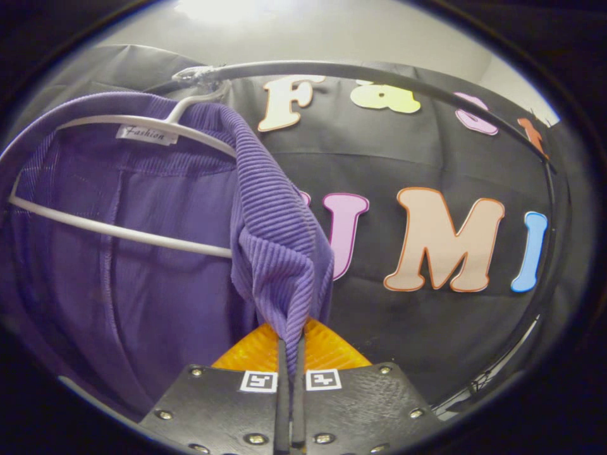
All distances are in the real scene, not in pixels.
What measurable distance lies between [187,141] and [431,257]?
0.545 meters

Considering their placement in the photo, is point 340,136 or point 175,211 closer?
point 175,211

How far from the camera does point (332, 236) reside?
540mm

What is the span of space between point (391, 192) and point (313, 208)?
0.217m

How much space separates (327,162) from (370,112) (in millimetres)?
259

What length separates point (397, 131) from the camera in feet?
1.606

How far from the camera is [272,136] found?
625 millimetres

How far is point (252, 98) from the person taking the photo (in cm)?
69.8

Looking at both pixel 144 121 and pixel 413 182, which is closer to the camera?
pixel 144 121

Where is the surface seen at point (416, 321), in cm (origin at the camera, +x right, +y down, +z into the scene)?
(32.2, 29.5, 44.3)

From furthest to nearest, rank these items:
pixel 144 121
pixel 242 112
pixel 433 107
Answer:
1. pixel 242 112
2. pixel 433 107
3. pixel 144 121

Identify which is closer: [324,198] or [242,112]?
[324,198]

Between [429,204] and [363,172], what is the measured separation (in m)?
0.198

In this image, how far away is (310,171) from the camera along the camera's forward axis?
56.4cm

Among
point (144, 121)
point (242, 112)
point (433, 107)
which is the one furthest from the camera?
point (242, 112)

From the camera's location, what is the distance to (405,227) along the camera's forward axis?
46.3 cm

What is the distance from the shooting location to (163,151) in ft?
0.392

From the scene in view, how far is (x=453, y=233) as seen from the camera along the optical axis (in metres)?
0.413

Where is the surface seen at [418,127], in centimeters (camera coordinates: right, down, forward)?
(35.5, -34.2, 46.8)

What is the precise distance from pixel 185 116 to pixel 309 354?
0.202 metres

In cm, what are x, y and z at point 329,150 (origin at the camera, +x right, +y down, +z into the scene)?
(7.9, -25.4, 54.8)

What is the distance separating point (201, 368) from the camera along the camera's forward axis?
0.056 m

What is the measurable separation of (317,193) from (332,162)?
10.9cm
